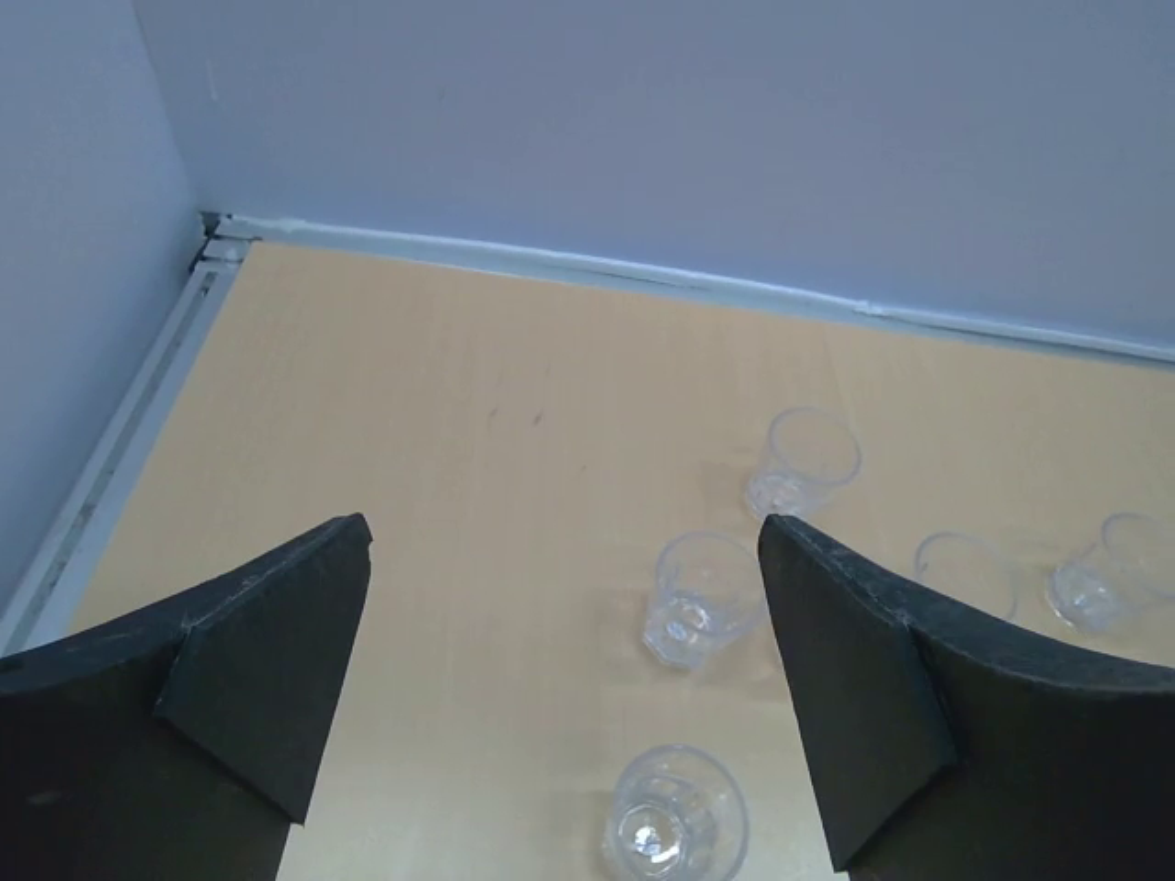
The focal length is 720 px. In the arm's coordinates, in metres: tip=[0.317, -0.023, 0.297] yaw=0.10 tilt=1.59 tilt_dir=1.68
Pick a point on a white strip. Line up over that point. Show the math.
White strip: at (50, 588)
Spot straight below the gripper: (492, 839)
Offset right in the image: about -0.272 m
Offset up in the image: about 0.126 m
Image right, in the arm's axes = (cos(yaw), sin(yaw)) = (cos(0.10), sin(0.10)) = (0.995, 0.100)
Image up, in the arm's axes = (-sin(yaw), cos(yaw)) = (-0.100, 0.995)
Move = offset right * image right + offset up * image up = -0.272 * (0.995, 0.100) + 0.126 * (-0.100, 0.995) = (-0.283, 0.098) m
Goal = tip + move = (0.317, -0.023) + (-0.283, 0.098) = (0.034, 0.075) m
Length of the move = sqrt((-0.283)^2 + 0.098^2) = 0.299 m
Lined up before the move (within 0.02 m)? 0.299 >= 0.02, so no
